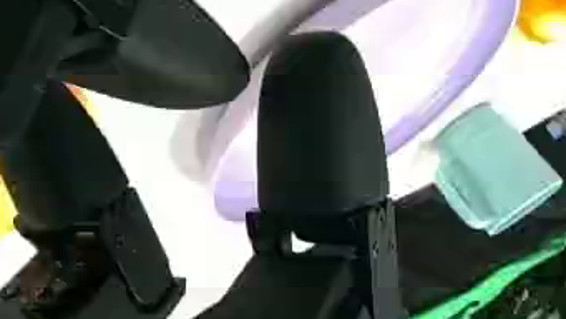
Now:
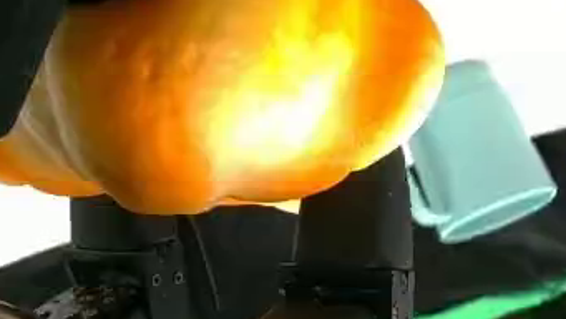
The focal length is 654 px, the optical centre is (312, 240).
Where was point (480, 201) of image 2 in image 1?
[513, 204]
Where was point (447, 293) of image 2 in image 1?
[474, 272]
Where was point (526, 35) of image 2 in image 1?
[513, 77]
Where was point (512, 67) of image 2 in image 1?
[504, 97]
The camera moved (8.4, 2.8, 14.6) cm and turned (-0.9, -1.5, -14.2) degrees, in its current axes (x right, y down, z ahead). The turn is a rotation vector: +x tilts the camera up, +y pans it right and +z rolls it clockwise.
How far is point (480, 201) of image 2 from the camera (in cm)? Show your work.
In image 1: (513, 204)
Lens distortion: small
Without the rotation = (513, 204) rotated by (0.9, 1.5, 14.2) degrees = (536, 246)
Parallax in x = 536 - 480 = 56 px
Pixels from centre = 536 - 312 = 224 px
Depth = (focal length · move right - pixels from centre · move ahead) / parallax = (654 · 8.4 - 224 · 14.6) / 56 = (5493.6 - 3270.4) / 56 = 2223.2 / 56 = 39.7 cm
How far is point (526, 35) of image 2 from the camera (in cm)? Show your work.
In image 1: (513, 77)
Lens distortion: small
Without the rotation = (513, 77) rotated by (0.9, 1.5, 14.2) degrees = (568, 122)
Parallax in y = 122 - 35 = 87 px
Pixels from centre = 122 - 240 = -118 px
Depth = (focal length · move down - pixels from centre · move ahead) / parallax = (654 · 2.8 - (-118) · 14.6) / 87 = (1831.2 - (-1722.8)) / 87 = 3554 / 87 = 40.9 cm
